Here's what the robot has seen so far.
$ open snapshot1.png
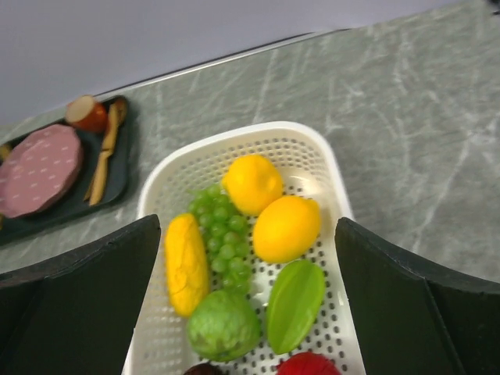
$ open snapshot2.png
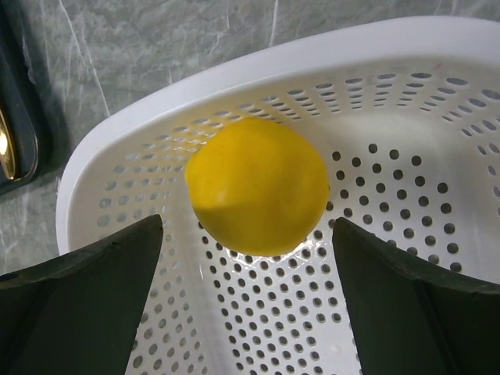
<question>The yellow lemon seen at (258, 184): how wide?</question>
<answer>6.9 cm.</answer>
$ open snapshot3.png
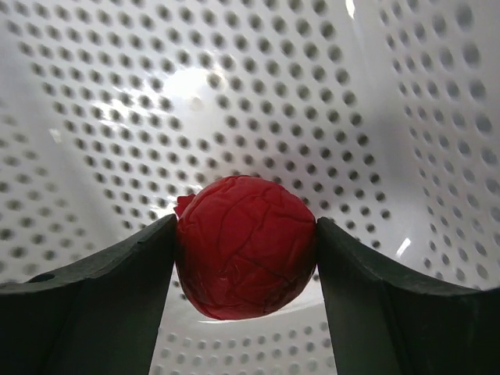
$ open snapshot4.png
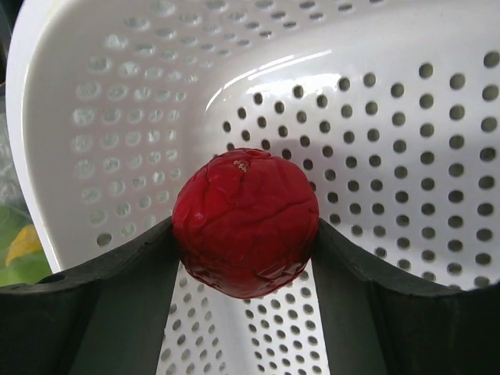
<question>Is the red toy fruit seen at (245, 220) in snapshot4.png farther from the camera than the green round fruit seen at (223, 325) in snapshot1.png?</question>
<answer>Nope.</answer>
